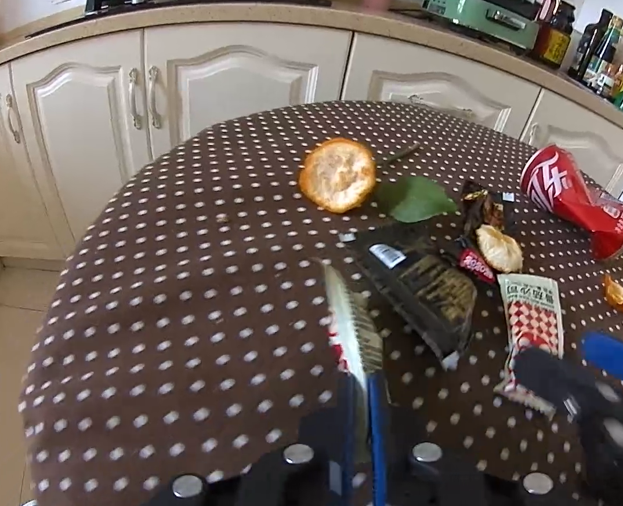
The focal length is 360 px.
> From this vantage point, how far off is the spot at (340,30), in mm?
~559 mm
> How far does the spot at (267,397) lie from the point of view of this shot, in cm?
~12.5 cm
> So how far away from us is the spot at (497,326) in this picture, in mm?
~163 mm
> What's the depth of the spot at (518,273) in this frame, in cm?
~18.2 cm
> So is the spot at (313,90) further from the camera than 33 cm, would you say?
yes
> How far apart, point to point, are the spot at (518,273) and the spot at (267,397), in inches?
~6.1 in
